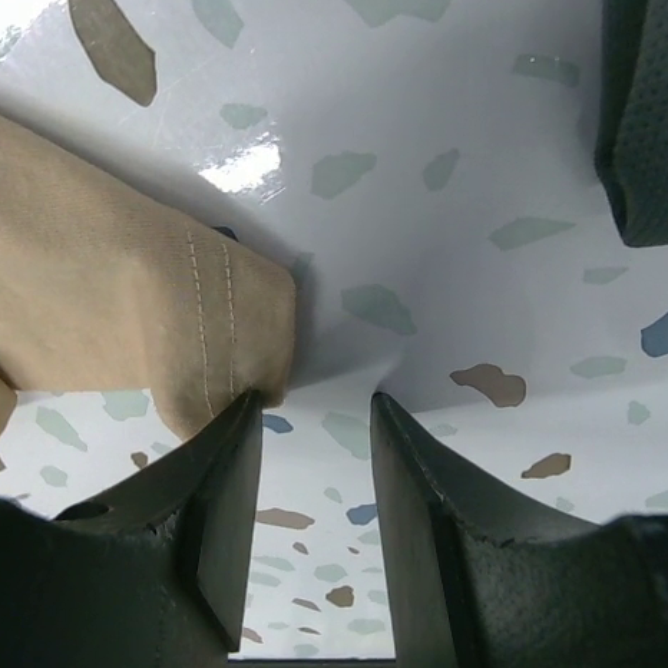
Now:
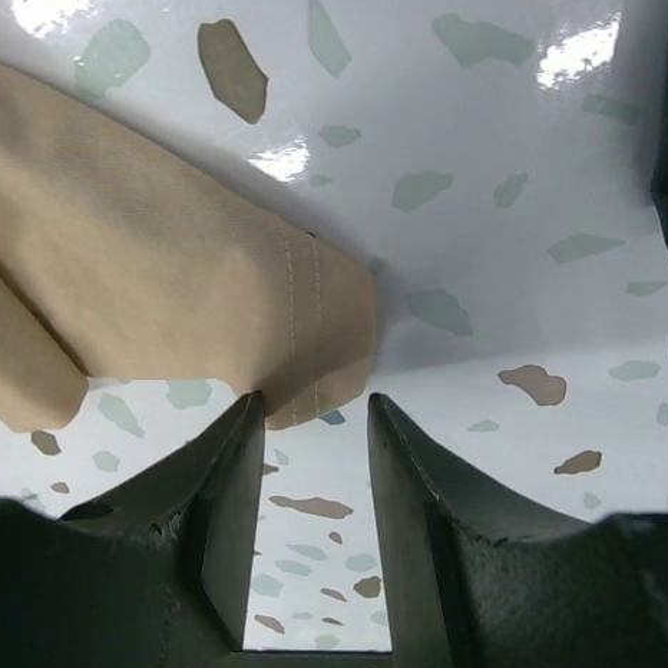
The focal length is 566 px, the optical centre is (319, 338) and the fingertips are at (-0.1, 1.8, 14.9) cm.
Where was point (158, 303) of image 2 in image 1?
[70, 311]
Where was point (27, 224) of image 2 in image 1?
out of view
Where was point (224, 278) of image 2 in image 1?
[127, 285]
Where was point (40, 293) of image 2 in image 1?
out of view
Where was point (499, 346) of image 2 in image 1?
[448, 344]
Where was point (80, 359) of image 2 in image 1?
[5, 372]
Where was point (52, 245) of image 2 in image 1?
out of view
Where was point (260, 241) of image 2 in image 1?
[159, 246]
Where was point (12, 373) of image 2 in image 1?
out of view
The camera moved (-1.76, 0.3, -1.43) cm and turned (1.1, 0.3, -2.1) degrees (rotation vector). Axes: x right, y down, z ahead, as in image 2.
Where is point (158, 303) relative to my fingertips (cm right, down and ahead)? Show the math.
In image 1: (70, 311)
Lens distortion: small
Without the rotation = (70, 311) rotated by (-1.1, -0.3, 2.1) degrees = (68, 313)
Parallax in x = 68 − 158 = -90 px
Pixels from centre = 68 − 319 = -251 px
Depth = (focal length × move right − pixels from centre × move ahead) ÷ parallax = (566 × (-1.76) − (-251) × (-1.43)) ÷ (-90) = (-996.16 − 358.93) ÷ (-90) = -1355.09 ÷ (-90) = 15.1 cm
Right of the camera = (x − centre x) × depth ÷ focal length = (158 − 319) × 15.1 ÷ 566 = -4.3 cm
Down from the camera = (y − centre y) × depth ÷ focal length = (303 − 338) × 15.1 ÷ 566 = -0.9 cm
From the fingertips = (right, down, depth) − fingertips = (-4.3, -0.9, 15.1) − (-0.1, 1.8, 14.9) = (-4.2, -2.7, 0.2) cm
Between the fingers? no
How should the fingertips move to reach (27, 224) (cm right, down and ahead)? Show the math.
In image 1: out of view, so can't triangulate
Depth ≈ 13.8 cm
Right of the camera = (x − centre x) × depth ÷ focal length = (27 − 319) × 13.8 ÷ 566 = -7.1 cm
Down from the camera = (y − centre y) × depth ÷ focal length = (224 − 338) × 13.8 ÷ 566 = -2.8 cm
From the fingertips = (right, down, depth) − fingertips = (-7.1, -2.8, 13.8) − (-0.1, 1.8, 14.9) = (-7.0, -4.6, -1.1) cm
Between the fingers? no
